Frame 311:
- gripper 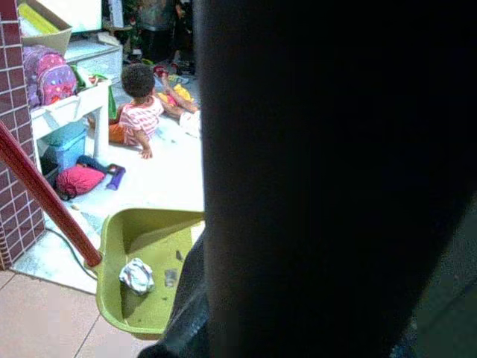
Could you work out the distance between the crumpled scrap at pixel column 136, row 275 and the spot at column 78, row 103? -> 807mm
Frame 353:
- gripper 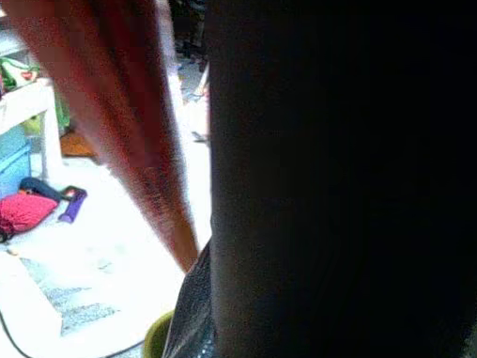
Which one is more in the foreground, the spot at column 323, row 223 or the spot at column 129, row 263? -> the spot at column 323, row 223
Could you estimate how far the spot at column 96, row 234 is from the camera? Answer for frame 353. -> 1197mm
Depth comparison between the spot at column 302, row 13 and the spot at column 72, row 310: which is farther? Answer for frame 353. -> the spot at column 72, row 310
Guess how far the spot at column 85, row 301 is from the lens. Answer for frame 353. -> 994mm
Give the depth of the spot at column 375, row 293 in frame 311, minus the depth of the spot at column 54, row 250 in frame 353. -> -1054mm
